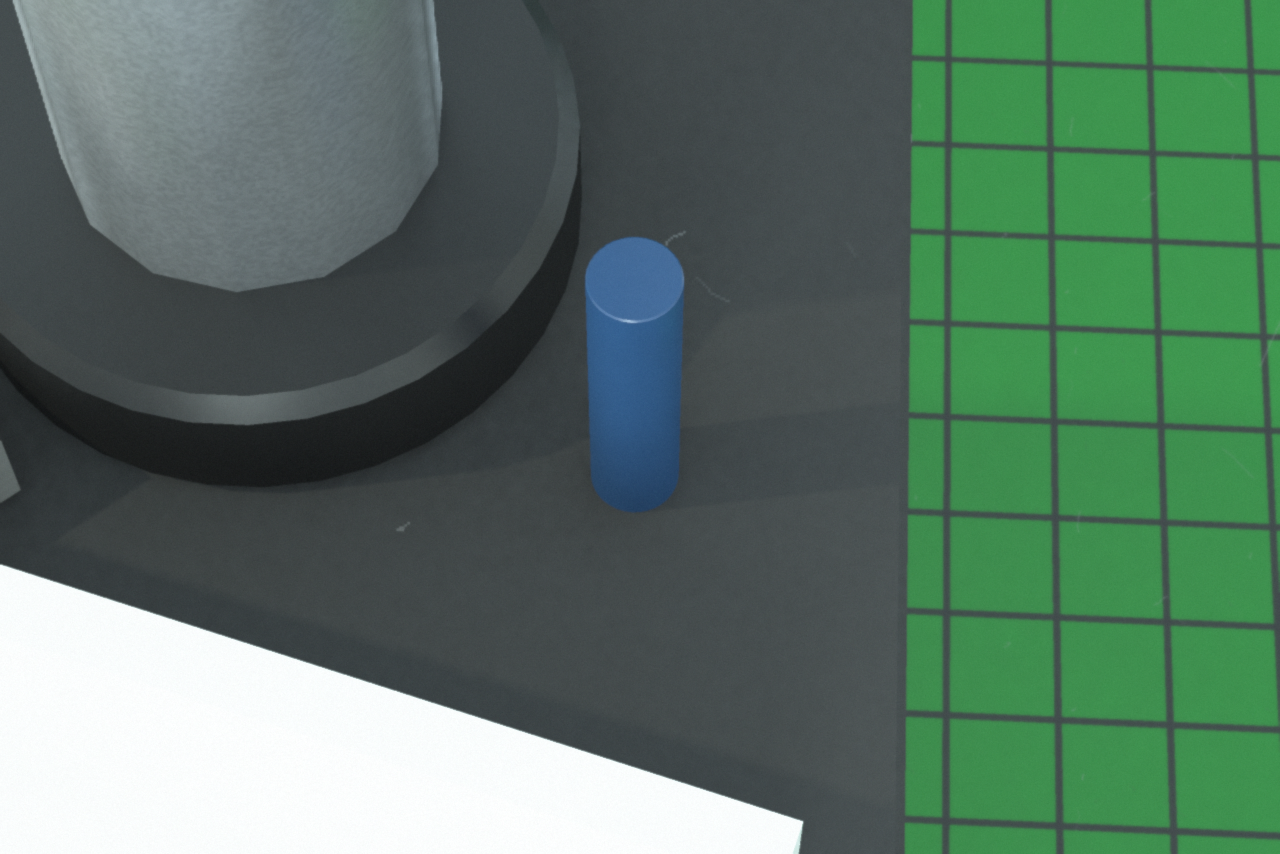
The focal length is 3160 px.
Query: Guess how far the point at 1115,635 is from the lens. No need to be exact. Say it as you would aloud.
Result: one hundred thirty centimetres
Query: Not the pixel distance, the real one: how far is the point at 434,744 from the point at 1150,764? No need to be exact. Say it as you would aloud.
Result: eighty centimetres
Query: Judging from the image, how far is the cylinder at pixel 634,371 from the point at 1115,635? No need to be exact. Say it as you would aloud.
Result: seventy-seven centimetres
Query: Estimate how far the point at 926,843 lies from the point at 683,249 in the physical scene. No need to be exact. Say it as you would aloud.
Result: sixty-six centimetres
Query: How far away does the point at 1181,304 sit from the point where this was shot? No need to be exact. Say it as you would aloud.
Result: one hundred thirty-seven centimetres
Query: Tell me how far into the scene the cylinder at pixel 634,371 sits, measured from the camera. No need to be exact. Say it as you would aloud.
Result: fifty-seven centimetres
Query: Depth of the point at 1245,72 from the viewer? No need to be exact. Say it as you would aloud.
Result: one hundred forty-three centimetres
